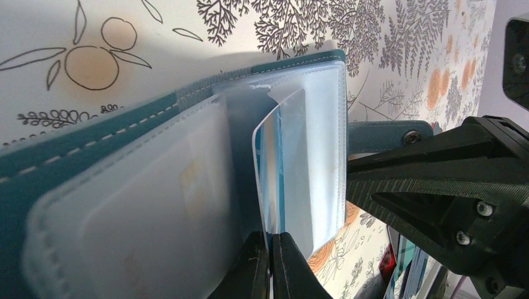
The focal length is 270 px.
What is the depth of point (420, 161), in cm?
14.5
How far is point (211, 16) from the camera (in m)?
0.086
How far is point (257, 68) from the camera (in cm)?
10.3
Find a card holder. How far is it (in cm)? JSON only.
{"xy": [138, 230], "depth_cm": 7.2}
